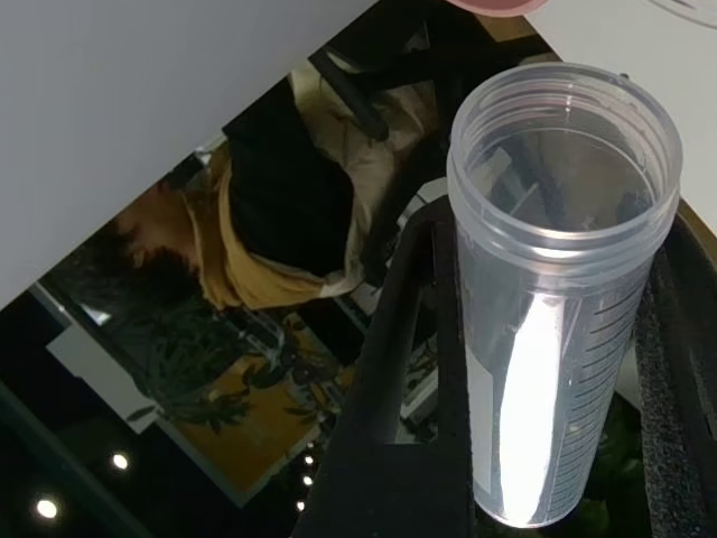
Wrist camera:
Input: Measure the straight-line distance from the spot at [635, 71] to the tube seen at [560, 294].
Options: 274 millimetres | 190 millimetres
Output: 274 millimetres
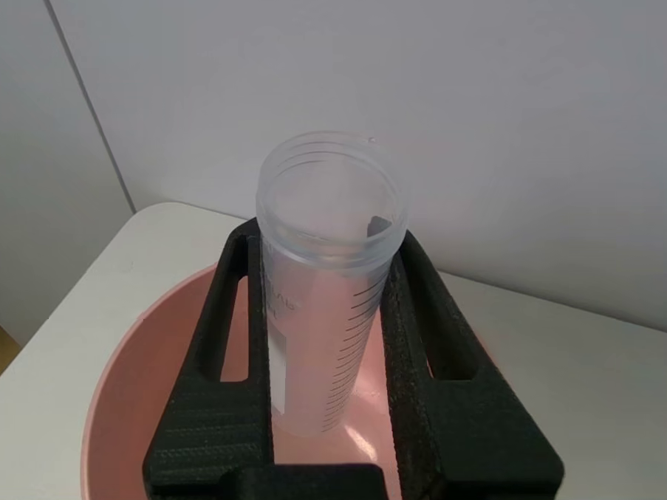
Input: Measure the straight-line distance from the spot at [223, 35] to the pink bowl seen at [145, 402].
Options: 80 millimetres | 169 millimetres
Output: 169 millimetres
